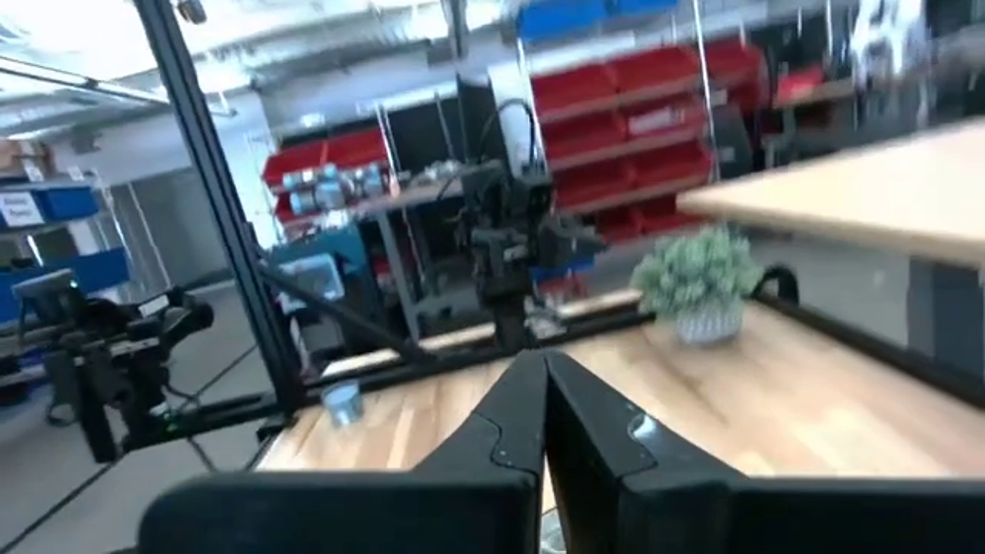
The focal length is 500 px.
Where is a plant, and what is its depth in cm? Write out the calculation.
Location: (699, 274)
Edge pixels: (637, 289), (751, 258)
Apparent span = sqrt((751 - 637)**2 + (289 - 258)**2) = 118 px
Actual span ~ 14.3 cm
Depth = focal length * actual span / apparent span = 500 * 14.3 / 118 = 60.6 cm
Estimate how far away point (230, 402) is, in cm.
80.4
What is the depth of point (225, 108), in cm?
419.9
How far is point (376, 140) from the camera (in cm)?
349.9
